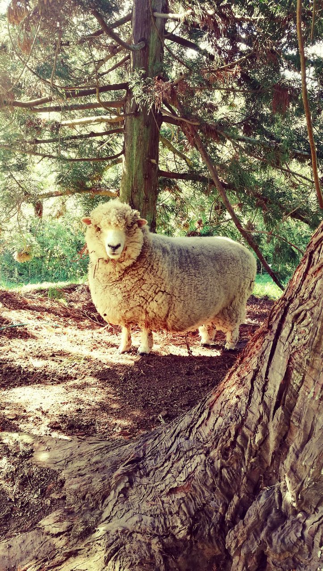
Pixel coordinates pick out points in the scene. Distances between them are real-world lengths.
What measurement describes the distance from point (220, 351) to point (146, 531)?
3047mm

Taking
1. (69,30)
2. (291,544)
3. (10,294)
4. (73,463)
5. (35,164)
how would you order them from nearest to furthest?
(291,544), (73,463), (69,30), (35,164), (10,294)

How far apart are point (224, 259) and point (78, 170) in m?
1.91

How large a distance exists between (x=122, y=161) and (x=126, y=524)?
4306mm

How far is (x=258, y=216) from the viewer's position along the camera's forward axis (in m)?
4.93

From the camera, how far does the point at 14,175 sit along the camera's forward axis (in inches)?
174

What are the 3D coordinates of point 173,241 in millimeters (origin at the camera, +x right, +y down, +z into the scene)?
(120, -455, 4188)

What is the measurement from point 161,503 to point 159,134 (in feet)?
13.6

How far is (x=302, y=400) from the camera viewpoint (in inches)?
49.8

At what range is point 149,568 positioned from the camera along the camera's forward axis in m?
1.41

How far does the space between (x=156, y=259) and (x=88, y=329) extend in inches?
66.3

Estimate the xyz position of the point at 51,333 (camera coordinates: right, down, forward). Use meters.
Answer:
(-1.24, 0.54, 4.55)

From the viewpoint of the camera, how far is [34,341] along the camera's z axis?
418 centimetres

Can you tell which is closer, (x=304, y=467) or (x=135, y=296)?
(x=304, y=467)

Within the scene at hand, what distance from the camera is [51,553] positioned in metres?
1.57

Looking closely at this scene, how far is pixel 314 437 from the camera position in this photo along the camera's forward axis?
1236 mm

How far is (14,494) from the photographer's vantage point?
6.00 ft

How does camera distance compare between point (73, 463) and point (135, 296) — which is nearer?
point (73, 463)

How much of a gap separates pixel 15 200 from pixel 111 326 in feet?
6.17

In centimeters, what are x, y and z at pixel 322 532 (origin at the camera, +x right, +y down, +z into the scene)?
(46, 71, 117)

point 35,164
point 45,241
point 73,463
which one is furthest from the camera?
point 45,241

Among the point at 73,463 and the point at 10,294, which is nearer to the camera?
the point at 73,463

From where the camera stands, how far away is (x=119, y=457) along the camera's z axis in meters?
1.87
